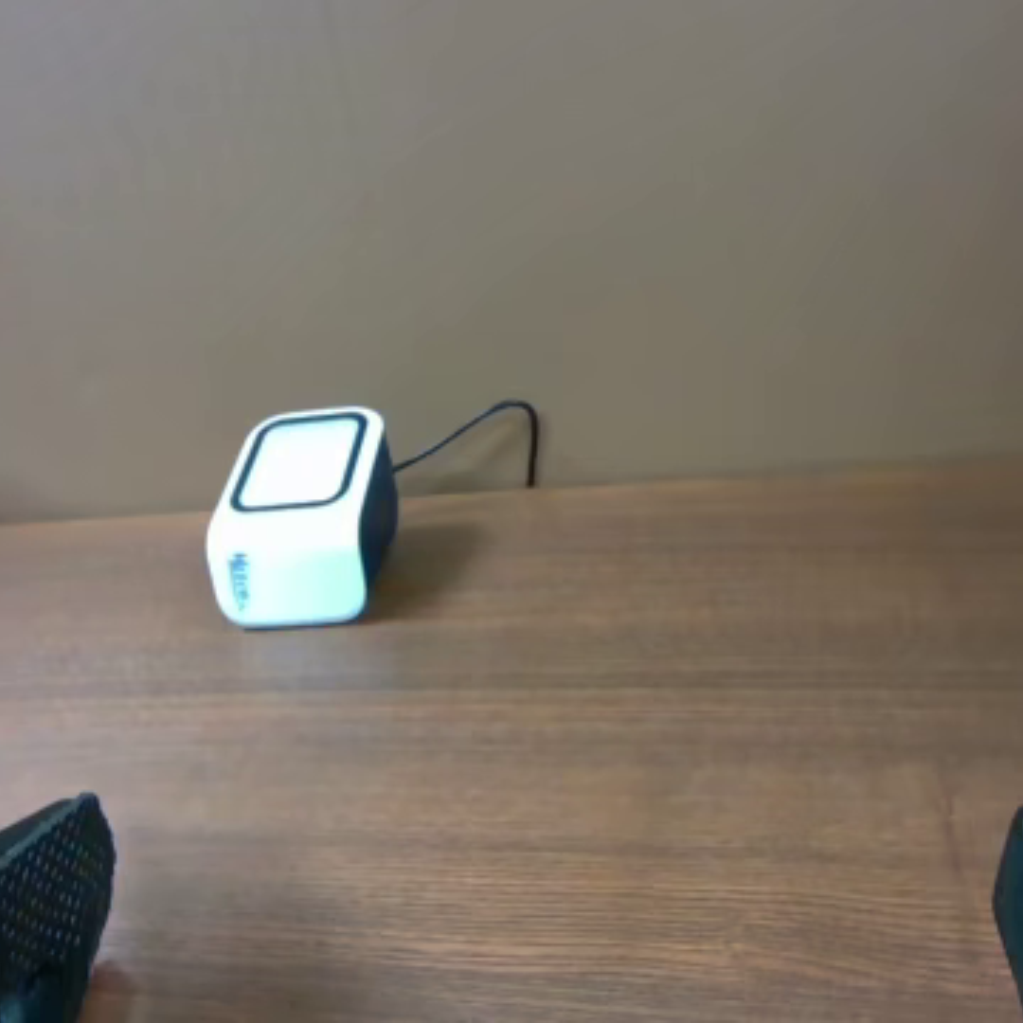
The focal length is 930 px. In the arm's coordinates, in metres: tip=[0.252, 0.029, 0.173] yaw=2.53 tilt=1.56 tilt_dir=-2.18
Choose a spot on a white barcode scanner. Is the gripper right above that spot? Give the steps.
White barcode scanner: at (308, 512)
Where the gripper would land: below the image
Offset right in the image ~ -0.157 m
Offset up in the image ~ 0.382 m
Image right, in the arm's axes = (cos(yaw), sin(yaw)) = (cos(2.53), sin(2.53)) = (-0.819, 0.574)
Image up, in the arm's axes = (-sin(yaw), cos(yaw)) = (-0.574, -0.819)
Move = offset right * image right + offset up * image up = -0.157 * (-0.819, 0.574) + 0.382 * (-0.574, -0.819) = (-0.091, -0.403) m
New position = tip + move = (0.252, 0.029) + (-0.091, -0.403) = (0.161, -0.374) m
Length of the move = sqrt((-0.091)**2 + (-0.403)**2) = 0.413 m
Lined up (within 0.02 m)? 0.413 >= 0.02, so no
